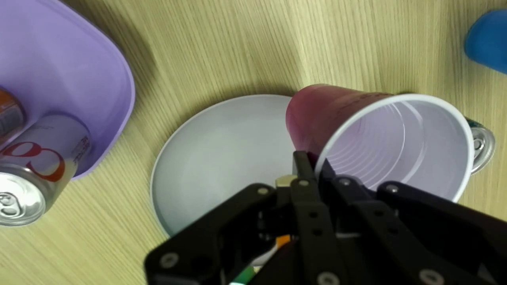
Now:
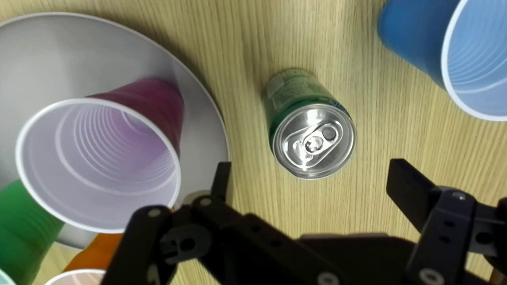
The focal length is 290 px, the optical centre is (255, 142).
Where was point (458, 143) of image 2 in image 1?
out of view
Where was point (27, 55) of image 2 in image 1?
[202, 141]
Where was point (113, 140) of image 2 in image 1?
hidden
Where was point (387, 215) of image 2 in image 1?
[476, 191]
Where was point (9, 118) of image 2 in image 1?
[188, 188]
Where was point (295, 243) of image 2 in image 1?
on the gripper
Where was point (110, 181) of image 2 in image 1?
hidden
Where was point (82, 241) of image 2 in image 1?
hidden
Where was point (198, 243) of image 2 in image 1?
on the gripper
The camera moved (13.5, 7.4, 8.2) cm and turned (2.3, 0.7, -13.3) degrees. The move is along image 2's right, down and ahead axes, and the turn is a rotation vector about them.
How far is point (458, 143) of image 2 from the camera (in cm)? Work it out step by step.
Match in image 1: out of view, so can't triangulate
Estimated depth ≈ 30.2 cm
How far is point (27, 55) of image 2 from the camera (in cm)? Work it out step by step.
Match in image 1: (202, 141)
Lens distortion: small
Without the rotation = (202, 141) rotated by (-2.3, -0.7, 13.3) degrees = (199, 140)
Parallax in x = 199 - 27 = 172 px
Pixels from centre = 199 - 255 = -56 px
Depth = (focal length × move right - pixels from centre × move ahead) / parallax = (290 × 13.5 - (-56) × 8.2) / 172 = (3915 - (-459.2)) / 172 = 4374.2 / 172 = 25.4 cm
